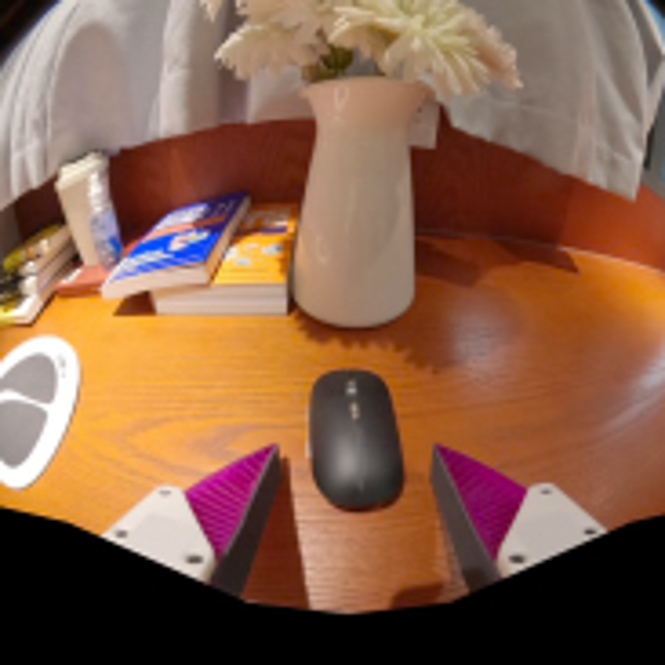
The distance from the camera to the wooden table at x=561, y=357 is 27.2 centimetres.
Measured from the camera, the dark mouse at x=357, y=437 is 18.6 centimetres away.
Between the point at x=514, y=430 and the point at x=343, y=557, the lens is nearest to the point at x=343, y=557.
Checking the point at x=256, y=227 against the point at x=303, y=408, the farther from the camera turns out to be the point at x=256, y=227.
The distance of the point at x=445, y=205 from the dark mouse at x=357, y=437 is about 41.0 centimetres.
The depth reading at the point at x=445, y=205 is 45.3 centimetres.
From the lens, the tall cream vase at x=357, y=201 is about 24.2 centimetres away.
